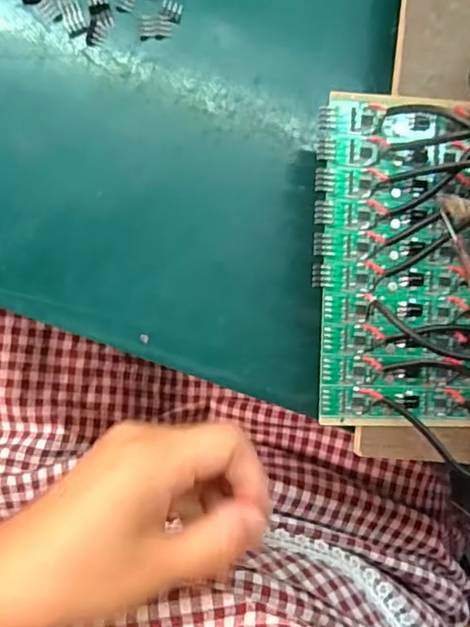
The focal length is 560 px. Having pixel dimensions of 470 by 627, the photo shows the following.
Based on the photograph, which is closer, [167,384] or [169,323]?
[169,323]

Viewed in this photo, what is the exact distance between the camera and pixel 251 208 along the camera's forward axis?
278 mm

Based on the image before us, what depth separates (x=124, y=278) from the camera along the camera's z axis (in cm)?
26.8

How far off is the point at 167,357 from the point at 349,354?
86 millimetres

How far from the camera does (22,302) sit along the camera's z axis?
0.858 ft

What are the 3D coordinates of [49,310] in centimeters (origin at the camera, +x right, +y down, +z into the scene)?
(-8.6, -0.1, 26.2)

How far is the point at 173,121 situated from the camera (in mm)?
276

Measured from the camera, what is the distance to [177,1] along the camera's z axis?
279 millimetres

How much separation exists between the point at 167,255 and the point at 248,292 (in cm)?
4.3

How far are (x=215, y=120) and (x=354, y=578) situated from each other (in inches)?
10.79

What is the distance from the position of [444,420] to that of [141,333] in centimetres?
14.5

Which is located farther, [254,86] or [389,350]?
[254,86]

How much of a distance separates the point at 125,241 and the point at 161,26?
0.335 ft

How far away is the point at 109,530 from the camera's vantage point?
203 mm

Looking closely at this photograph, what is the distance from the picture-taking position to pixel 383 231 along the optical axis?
24.7cm

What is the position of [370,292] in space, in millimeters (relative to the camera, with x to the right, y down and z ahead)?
(59, -9, 246)

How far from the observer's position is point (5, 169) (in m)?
0.264

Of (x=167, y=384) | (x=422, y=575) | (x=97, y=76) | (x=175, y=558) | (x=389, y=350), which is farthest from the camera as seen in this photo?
(x=167, y=384)

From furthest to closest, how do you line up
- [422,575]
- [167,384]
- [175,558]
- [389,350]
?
[167,384] > [422,575] > [389,350] > [175,558]

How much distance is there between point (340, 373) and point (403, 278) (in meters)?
0.050

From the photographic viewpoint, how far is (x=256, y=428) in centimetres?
42.0

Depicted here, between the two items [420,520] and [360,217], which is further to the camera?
[420,520]

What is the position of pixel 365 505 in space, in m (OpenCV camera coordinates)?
(0.089, 0.132, 0.370)
